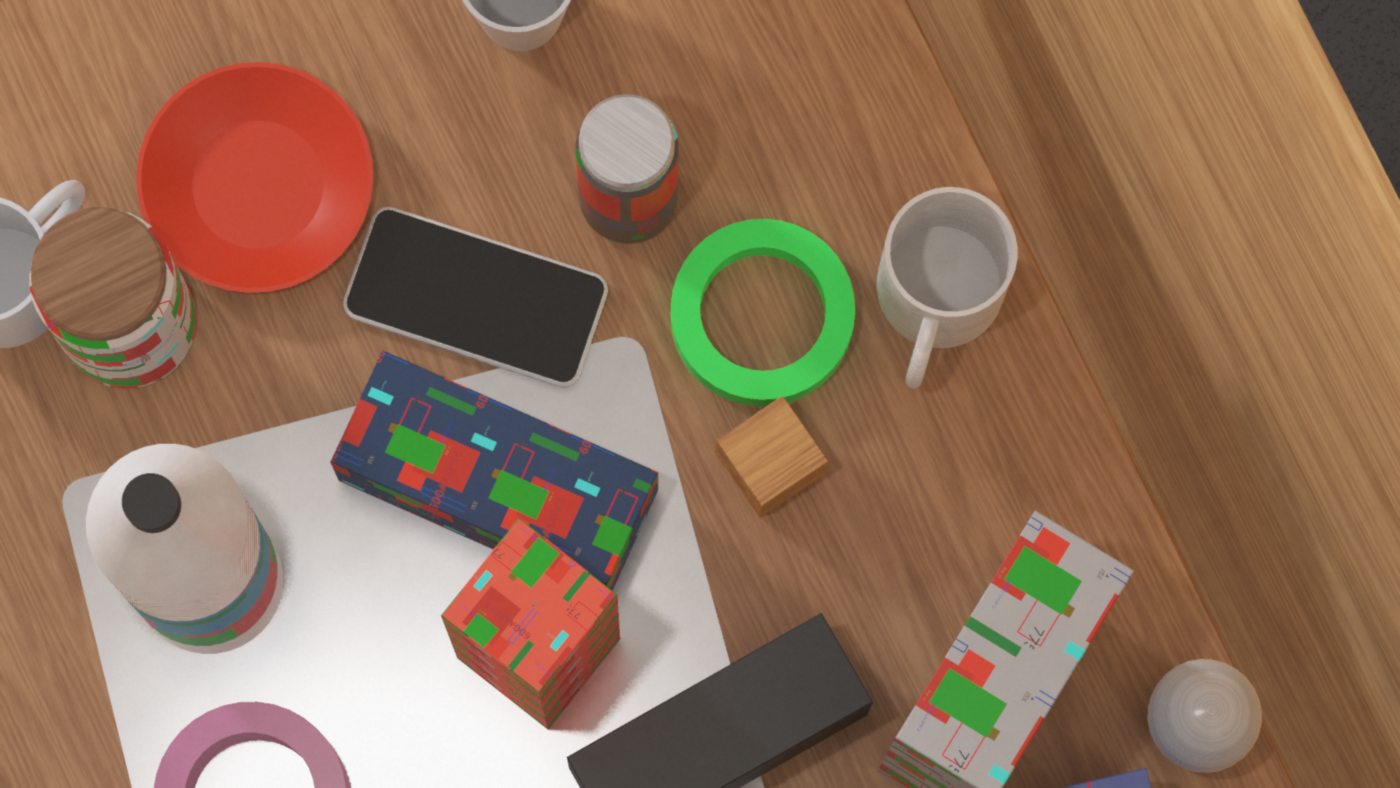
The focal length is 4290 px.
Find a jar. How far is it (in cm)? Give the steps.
Location: (627, 169)
Edge pixels: (577, 169), (677, 169)
Size in the image = 677 - 577 = 100 px
True size ~ 5.8 cm
Depth = focal length * true size / size in the image = 4290 * 5.8 / 100 = 248.8 cm
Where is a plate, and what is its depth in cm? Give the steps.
Location: (255, 177)
Edge pixels: (188, 83), (323, 269)
Size in the image = sqrt((323 - 188)**2 + (269 - 83)**2) = 230 px
True size ~ 14.1 cm
Depth = focal length * true size / size in the image = 4290 * 14.1 / 230 = 263.0 cm
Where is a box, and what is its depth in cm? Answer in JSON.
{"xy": [533, 623], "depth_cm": 236.8}
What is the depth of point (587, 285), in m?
2.60
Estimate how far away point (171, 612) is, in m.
2.38
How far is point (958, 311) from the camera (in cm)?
250.9
